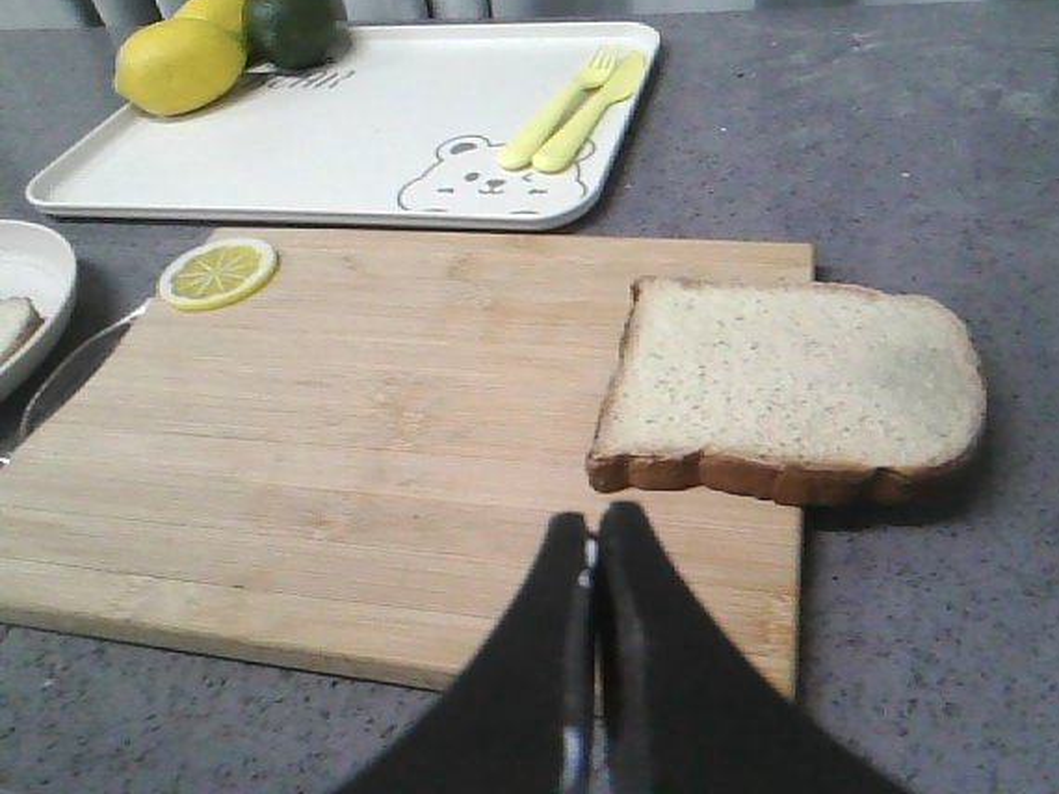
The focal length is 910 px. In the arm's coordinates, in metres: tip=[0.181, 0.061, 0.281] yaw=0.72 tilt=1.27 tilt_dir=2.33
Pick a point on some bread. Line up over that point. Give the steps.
Bread: at (814, 393)
Spot straight below the gripper: below the image
Offset right in the image: about 0.058 m
Offset up in the image: about 0.178 m
Image right, in the arm's axes = (cos(yaw), sin(yaw)) = (cos(0.72), sin(0.72)) = (0.752, 0.659)
Image up, in the arm's axes = (-sin(yaw), cos(yaw)) = (-0.659, 0.752)
Move = offset right * image right + offset up * image up = 0.058 * (0.752, 0.659) + 0.178 * (-0.659, 0.752) = (-0.074, 0.172) m
New position = tip + move = (0.181, 0.061) + (-0.074, 0.172) = (0.107, 0.233) m
Length of the move = sqrt((-0.074)^2 + 0.172^2) = 0.187 m
Lined up already (within 0.02 m)? 0.187 >= 0.02, so no
